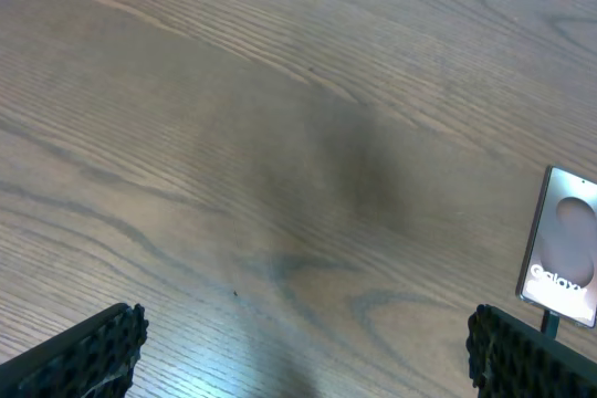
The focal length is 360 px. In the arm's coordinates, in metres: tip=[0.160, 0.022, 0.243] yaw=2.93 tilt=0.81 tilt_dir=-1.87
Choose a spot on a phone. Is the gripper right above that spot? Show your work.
Phone: at (561, 280)
Spot straight below the gripper: (278, 329)
Offset right in the image: about 0.292 m
Offset up in the image: about 0.050 m
Image right, in the arm's axes = (cos(yaw), sin(yaw)) = (cos(2.93), sin(2.93)) = (-0.978, 0.210)
Image up, in the arm's axes = (-sin(yaw), cos(yaw)) = (-0.210, -0.978)
Move = offset right * image right + offset up * image up = 0.292 * (-0.978, 0.210) + 0.050 * (-0.210, -0.978) = (-0.296, 0.012) m
Goal = tip + move = (0.160, 0.022) + (-0.296, 0.012) = (-0.136, 0.034) m
Length of the move = sqrt((-0.296)^2 + 0.012^2) = 0.296 m
Lined up (within 0.02 m)? 0.296 >= 0.02, so no
